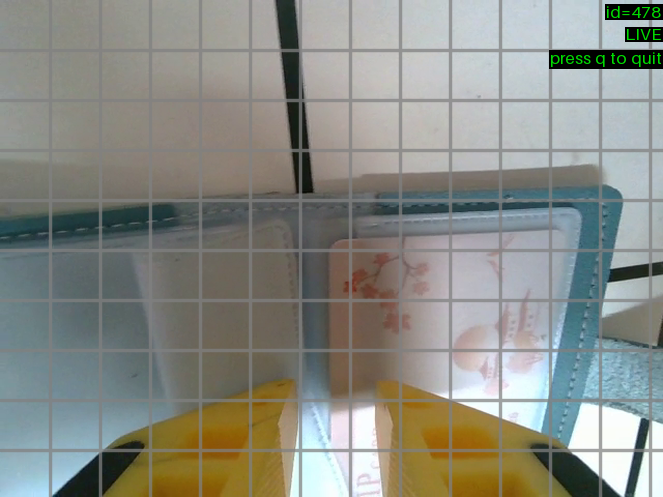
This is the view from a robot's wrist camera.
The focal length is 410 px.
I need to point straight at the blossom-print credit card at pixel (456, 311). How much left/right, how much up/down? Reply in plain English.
That's 1.1 inches right and 0.6 inches up.

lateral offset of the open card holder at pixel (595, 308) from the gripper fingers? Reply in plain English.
Should be 2.6 inches right.

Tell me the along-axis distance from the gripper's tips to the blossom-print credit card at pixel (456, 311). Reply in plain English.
0.5 inches more.

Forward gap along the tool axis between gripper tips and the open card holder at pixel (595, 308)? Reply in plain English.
0.8 inches from the fingertips.

